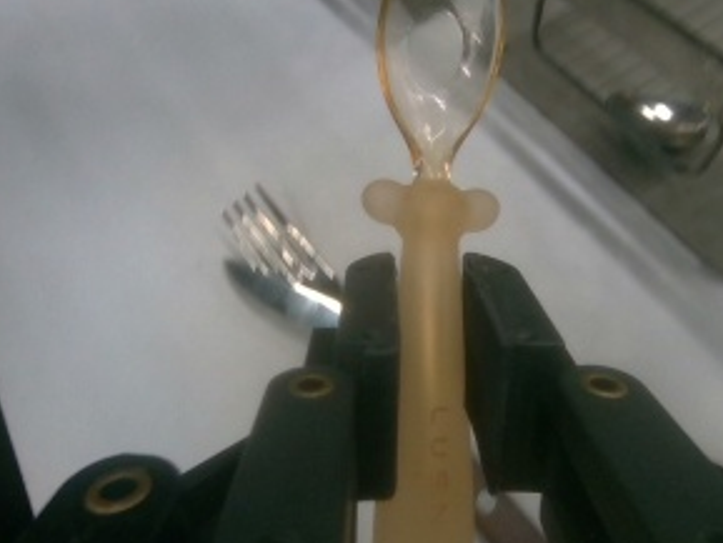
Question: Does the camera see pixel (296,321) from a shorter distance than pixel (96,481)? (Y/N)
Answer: N.

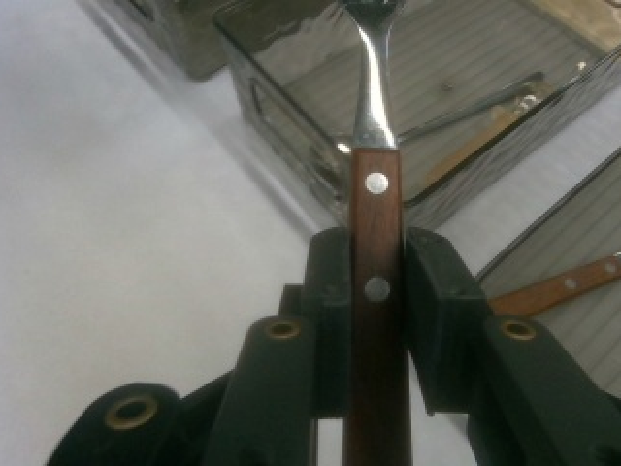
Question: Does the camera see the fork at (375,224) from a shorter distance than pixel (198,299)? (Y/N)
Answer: Y.

